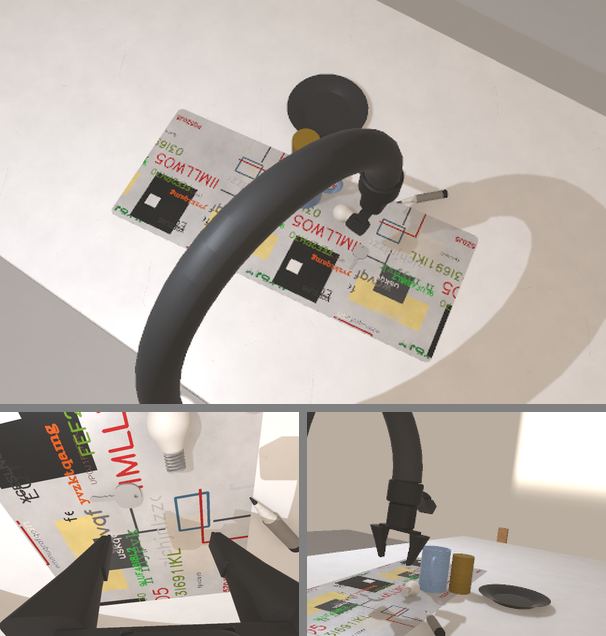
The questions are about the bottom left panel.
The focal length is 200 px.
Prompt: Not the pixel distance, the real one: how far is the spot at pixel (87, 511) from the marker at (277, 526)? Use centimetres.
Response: ~20.0 centimetres.

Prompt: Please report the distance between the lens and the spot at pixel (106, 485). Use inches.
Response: ~7.7 inches.

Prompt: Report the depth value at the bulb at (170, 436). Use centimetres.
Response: ~13.8 centimetres.

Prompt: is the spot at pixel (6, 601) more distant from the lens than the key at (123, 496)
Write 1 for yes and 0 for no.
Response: 1

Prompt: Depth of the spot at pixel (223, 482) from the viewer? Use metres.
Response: ~0.192 metres.

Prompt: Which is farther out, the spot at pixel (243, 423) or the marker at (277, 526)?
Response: The marker at (277, 526).

